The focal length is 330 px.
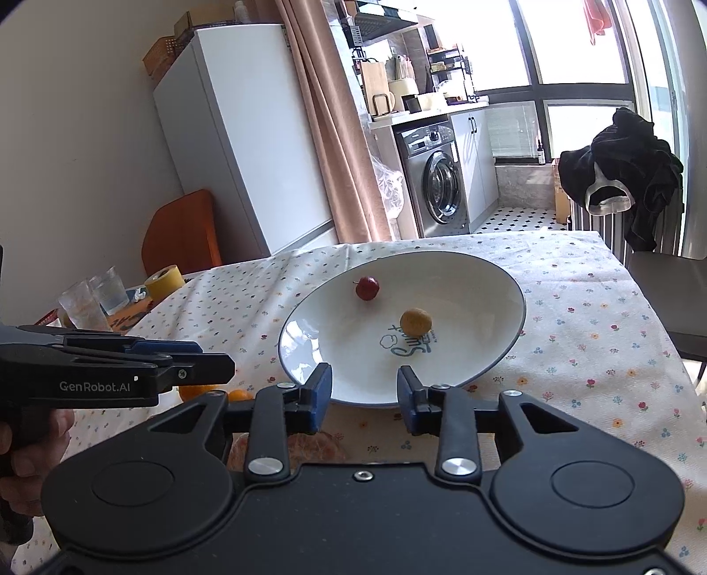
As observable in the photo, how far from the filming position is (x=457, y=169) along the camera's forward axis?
193.8 cm

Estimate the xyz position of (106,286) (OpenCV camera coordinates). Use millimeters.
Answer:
(-599, -13, 595)

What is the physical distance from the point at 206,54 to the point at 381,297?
1.02 m

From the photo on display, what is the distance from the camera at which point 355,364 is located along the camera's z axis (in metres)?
0.27

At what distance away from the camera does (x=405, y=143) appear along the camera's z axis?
1538mm

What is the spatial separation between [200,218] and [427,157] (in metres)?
1.22

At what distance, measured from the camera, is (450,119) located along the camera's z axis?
71.69 inches

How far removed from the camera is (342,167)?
47.40 inches

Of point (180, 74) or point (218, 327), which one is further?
point (180, 74)

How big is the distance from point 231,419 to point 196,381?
3.53 inches

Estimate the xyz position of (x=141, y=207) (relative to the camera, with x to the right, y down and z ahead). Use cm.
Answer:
(-95.7, -36.3, 115.5)

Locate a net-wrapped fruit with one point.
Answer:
(313, 447)

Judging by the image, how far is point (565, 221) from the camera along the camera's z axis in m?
2.00

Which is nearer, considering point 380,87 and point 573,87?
point 380,87

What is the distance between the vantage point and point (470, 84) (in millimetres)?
2147

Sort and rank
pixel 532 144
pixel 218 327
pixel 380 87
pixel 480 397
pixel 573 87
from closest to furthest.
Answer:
pixel 480 397 < pixel 218 327 < pixel 380 87 < pixel 573 87 < pixel 532 144

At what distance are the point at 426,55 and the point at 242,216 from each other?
7.361 feet

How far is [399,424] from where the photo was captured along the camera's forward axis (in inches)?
8.32

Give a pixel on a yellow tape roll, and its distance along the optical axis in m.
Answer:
(164, 281), 0.551 m
